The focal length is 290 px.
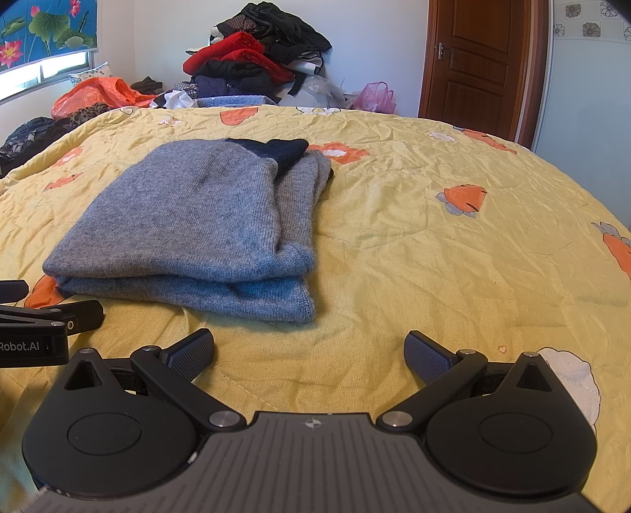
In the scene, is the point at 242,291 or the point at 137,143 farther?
the point at 137,143

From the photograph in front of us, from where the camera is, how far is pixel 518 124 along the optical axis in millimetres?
1797

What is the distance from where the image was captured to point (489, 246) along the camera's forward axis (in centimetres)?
21.1

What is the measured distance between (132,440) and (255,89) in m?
1.740

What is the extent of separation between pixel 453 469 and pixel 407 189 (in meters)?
0.290

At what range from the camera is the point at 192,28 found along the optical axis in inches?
69.10

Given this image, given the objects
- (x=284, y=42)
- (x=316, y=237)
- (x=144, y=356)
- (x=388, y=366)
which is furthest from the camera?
(x=284, y=42)

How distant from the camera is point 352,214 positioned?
24.4cm

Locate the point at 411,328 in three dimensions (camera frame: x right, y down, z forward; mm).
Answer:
(55, 35, 152)

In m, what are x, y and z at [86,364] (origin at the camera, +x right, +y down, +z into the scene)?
(-0.071, 0.031, 0.069)

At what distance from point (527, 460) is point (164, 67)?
302.9 centimetres

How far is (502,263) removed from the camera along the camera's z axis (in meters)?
0.193

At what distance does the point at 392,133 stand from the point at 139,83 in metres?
2.637

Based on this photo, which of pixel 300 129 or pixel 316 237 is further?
pixel 300 129

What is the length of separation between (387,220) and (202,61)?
1.830 metres

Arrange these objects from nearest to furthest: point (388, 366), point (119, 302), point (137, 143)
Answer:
point (388, 366) < point (119, 302) < point (137, 143)

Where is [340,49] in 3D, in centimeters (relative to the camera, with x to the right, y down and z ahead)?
(22.3, -164.1, 180.3)

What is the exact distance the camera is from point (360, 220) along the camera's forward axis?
236 mm

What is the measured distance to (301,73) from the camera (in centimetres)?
162.6

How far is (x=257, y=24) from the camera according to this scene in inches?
53.35

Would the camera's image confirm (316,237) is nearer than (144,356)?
No

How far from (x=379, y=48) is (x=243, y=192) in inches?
90.64

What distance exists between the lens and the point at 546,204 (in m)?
0.296
